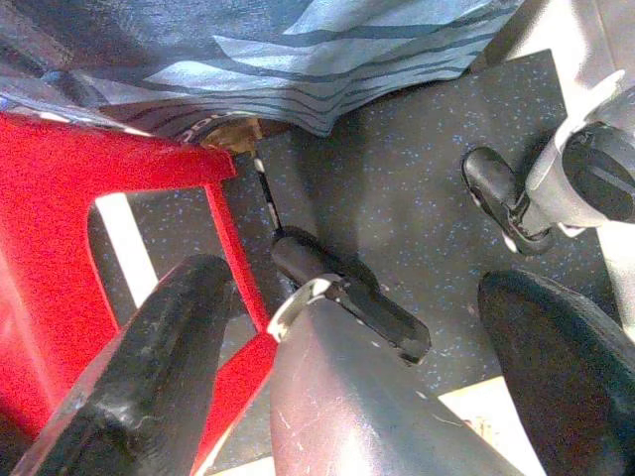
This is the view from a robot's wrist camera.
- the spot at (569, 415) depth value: 70 mm
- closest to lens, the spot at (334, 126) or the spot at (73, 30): the spot at (73, 30)
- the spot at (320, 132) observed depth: 579 mm
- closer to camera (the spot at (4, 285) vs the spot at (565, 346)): the spot at (565, 346)
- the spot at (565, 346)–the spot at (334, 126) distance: 589 mm
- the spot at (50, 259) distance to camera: 244 mm
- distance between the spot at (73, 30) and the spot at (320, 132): 365 mm
